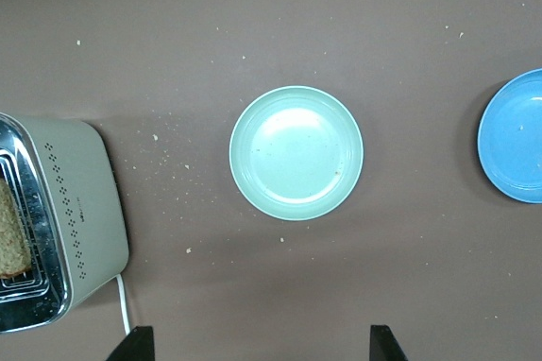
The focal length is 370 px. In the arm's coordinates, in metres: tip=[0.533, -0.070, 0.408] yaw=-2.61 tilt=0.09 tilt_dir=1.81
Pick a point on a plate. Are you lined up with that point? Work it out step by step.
Plate: pixel (296, 144)
Spot straight below the gripper: (286, 190)
Offset right in the image ~ 0.017 m
Offset up in the image ~ 0.070 m
Image right, in the arm's axes = (cos(yaw), sin(yaw)) = (cos(-2.61), sin(-2.61)) = (-0.862, -0.507)
Image up, in the arm's axes = (-sin(yaw), cos(yaw)) = (0.507, -0.862)
Move = offset right * image right + offset up * image up = 0.017 * (-0.862, -0.507) + 0.070 * (0.507, -0.862) = (0.021, -0.069) m
Target = tip + move = (0.533, -0.070) + (0.021, -0.069) = (0.554, -0.139) m
Distance to move = sqrt(0.021**2 + (-0.069)**2) = 0.072 m
Lined up (within 0.02 m)? 0.072 >= 0.02, so no
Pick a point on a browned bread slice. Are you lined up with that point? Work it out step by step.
Browned bread slice: pixel (5, 249)
Spot straight below the gripper: (286, 190)
Offset right in the image ~ -0.310 m
Offset up in the image ~ -0.034 m
Image right, in the arm's axes = (cos(yaw), sin(yaw)) = (cos(-2.61), sin(-2.61)) = (-0.862, -0.507)
Image up, in the arm's axes = (-sin(yaw), cos(yaw)) = (0.507, -0.862)
Move = offset right * image right + offset up * image up = -0.310 * (-0.862, -0.507) + (-0.034) * (0.507, -0.862) = (0.250, 0.186) m
Target = tip + move = (0.533, -0.070) + (0.250, 0.186) = (0.783, 0.116) m
Distance to move = sqrt(0.250**2 + 0.186**2) = 0.312 m
Lined up (within 0.02 m)? 0.312 >= 0.02, so no
